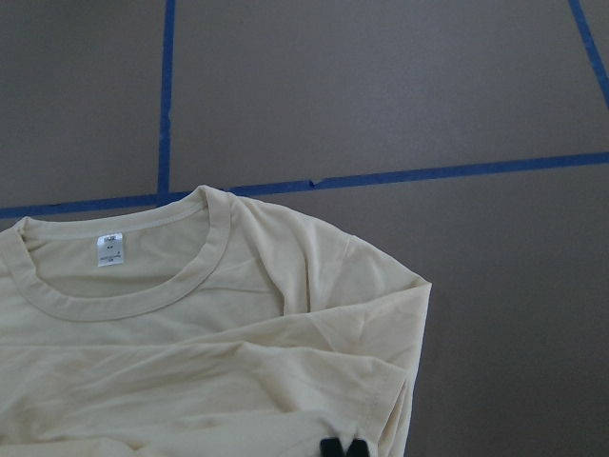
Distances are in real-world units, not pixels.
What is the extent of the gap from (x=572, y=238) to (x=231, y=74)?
12.88 inches

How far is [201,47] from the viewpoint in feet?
1.43

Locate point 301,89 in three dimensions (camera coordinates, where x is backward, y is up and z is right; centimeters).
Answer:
(-40.8, 12.7, -0.4)

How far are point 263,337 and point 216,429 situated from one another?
0.224 ft

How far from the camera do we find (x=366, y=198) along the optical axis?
1.197ft

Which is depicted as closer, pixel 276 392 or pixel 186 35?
pixel 276 392

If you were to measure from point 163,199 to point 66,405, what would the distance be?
0.17 m

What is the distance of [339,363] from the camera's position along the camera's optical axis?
314 mm

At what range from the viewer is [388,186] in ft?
1.21

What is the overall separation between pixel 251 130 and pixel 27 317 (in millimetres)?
237

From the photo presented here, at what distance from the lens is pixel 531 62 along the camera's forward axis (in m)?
0.40

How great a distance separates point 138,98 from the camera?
16.39 inches

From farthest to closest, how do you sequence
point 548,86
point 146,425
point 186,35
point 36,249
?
point 186,35 > point 548,86 > point 36,249 > point 146,425

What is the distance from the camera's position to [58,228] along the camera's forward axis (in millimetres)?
369

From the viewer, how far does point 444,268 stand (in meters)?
0.34

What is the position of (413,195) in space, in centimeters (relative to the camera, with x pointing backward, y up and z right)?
(-36.3, 2.6, 8.9)

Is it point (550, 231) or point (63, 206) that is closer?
point (550, 231)

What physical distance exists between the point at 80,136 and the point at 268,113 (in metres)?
0.17

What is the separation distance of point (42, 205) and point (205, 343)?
0.637 ft

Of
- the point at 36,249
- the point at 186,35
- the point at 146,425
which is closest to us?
the point at 146,425

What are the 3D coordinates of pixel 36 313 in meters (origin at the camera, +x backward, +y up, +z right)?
(-0.343, -0.068, -0.210)

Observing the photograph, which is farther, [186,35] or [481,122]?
[186,35]

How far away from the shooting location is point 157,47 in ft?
1.44
